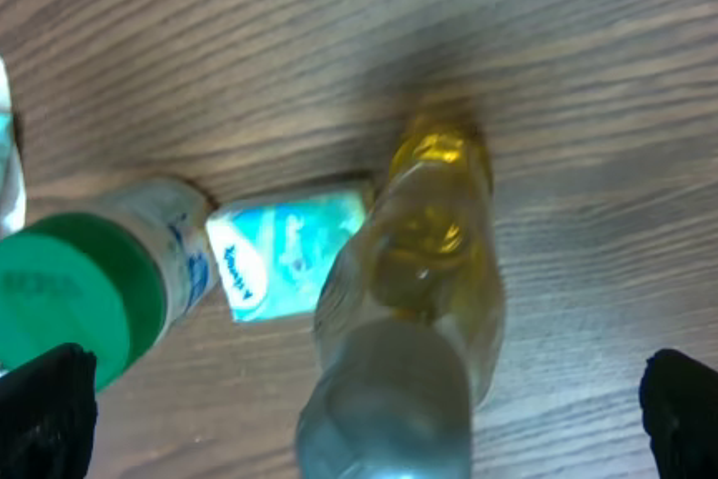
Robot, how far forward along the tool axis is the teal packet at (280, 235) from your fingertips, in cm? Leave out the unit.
12.9
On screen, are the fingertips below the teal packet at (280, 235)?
yes
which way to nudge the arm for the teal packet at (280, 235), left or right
left
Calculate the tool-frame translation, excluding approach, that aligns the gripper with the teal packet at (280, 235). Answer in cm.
left: 4.5 / down: 4.8
